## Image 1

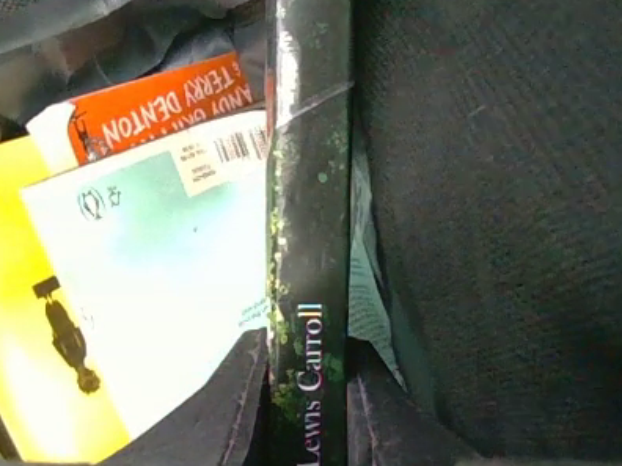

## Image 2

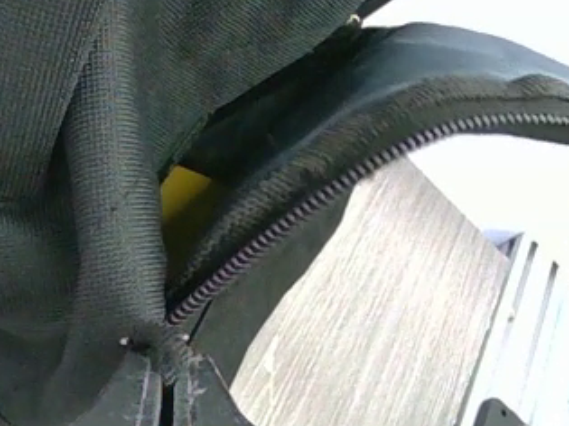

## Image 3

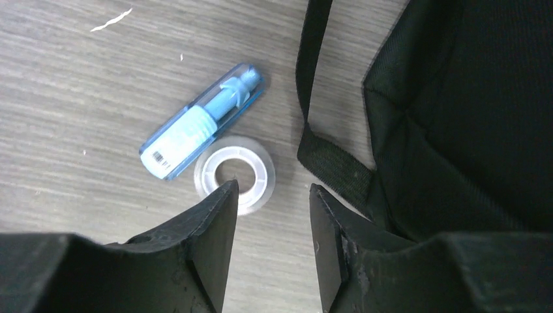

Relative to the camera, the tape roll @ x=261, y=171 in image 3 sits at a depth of 175 mm.
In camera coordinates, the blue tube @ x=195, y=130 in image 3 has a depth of 160 mm.
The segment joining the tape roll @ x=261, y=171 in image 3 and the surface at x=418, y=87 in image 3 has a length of 104 mm.
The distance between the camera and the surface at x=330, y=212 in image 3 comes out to 100 mm.
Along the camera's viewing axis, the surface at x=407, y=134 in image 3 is 151 mm out.
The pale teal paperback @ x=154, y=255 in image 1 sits 254 mm from the camera.
